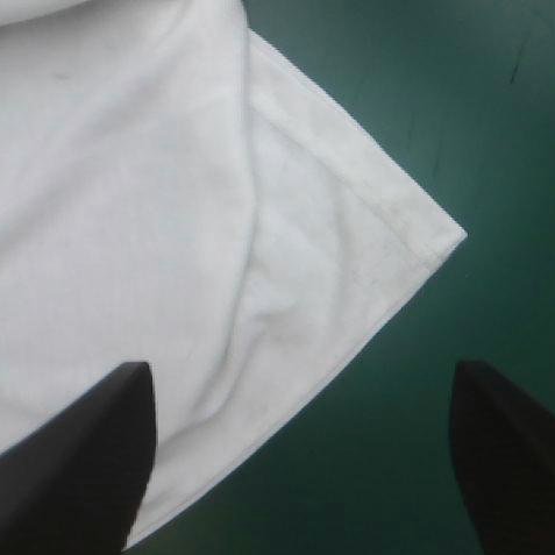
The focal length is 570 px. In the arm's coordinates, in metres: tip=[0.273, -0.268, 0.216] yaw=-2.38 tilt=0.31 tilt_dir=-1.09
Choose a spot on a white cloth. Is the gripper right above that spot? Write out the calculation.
White cloth: pixel (156, 197)
Where the gripper would land: (279, 301)
Gap right in the picture ≈ -0.051 m
Gap up in the picture ≈ 0.048 m
Picture right, in the arm's axes = (cos(yaw), sin(yaw)) = (cos(-2.38), sin(-2.38)) = (-0.724, -0.690)
Picture up, in the arm's axes = (-sin(yaw), cos(yaw)) = (0.690, -0.724)
Move = gap right × picture right + gap up × picture up = -0.051 × (-0.724, -0.690) + 0.048 × (0.690, -0.724) = (0.070, 0.000) m
New position = tip + move = (0.273, -0.268) + (0.070, 0.000) = (0.343, -0.268) m
Length of the move = √(0.070² + 0.000²) = 0.070 m
Lined up (within 0.02 m)? 0.070 ≥ 0.02, so no
